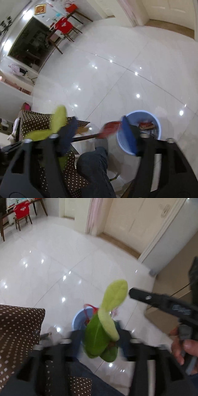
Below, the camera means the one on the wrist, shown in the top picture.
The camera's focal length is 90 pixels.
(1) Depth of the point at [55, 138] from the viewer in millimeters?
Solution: I'd say 73 mm.
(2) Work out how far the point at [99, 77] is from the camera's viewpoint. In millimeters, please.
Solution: I'd estimate 1130 mm.
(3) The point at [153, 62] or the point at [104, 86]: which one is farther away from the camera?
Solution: Probably the point at [104, 86].
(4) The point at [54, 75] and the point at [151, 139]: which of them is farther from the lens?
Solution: The more distant is the point at [54, 75].
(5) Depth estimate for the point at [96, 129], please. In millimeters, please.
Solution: Close to 908 mm.
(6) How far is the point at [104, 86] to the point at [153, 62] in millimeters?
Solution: Approximately 590 mm.
